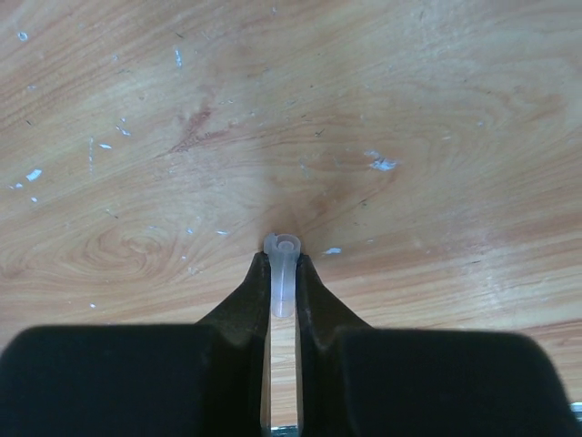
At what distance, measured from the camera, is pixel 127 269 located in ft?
0.549

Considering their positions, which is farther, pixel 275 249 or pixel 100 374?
pixel 275 249

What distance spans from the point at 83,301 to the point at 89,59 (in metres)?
0.129

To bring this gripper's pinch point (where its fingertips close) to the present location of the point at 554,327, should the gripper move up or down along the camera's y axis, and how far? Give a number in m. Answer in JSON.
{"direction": "down", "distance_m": 0.030}

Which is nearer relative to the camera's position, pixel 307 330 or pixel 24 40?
pixel 307 330

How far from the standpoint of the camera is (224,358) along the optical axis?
0.120 ft

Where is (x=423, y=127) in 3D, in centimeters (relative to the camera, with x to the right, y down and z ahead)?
(4.3, -2.8, 11.3)

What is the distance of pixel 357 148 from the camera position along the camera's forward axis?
120mm

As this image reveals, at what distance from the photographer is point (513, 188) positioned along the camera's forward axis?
12.1cm

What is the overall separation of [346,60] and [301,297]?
0.070m

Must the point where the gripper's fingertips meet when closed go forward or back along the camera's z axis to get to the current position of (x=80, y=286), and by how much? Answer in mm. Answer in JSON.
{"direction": "forward", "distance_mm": 30}

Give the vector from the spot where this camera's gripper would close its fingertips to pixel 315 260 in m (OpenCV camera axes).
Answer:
(0.018, -0.001, 0.001)

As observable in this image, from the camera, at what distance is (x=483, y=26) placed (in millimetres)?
95

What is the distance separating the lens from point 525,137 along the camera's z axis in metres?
0.111

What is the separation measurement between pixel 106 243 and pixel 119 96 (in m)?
0.071

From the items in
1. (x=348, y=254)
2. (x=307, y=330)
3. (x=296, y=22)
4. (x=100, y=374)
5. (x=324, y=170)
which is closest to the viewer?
(x=100, y=374)

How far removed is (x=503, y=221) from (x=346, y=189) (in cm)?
5.9

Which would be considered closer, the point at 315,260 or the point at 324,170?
the point at 324,170

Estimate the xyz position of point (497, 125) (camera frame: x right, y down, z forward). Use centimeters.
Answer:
(6.5, -2.8, 11.0)

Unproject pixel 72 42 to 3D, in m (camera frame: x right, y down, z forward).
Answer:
(-0.068, -0.055, 0.110)

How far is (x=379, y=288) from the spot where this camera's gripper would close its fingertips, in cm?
4.8

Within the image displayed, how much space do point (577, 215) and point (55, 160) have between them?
0.641ft

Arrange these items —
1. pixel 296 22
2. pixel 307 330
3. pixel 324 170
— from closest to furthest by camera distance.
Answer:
pixel 307 330 → pixel 296 22 → pixel 324 170

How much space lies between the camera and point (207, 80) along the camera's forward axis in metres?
0.112

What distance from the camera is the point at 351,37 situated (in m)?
0.101

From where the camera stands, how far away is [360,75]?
106 millimetres

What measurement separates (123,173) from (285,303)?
8.6 cm
